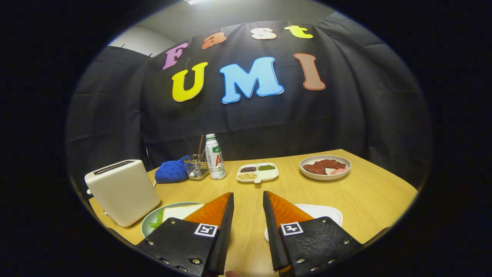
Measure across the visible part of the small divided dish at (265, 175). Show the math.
Actual span ≈ 16.2 cm
Edge pixels: (236, 175), (277, 171)
Span in the image = √((277 − 236)² + (175 − 171)²) = 41 px
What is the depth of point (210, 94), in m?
0.678
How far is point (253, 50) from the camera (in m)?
0.580
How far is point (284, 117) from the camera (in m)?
0.635
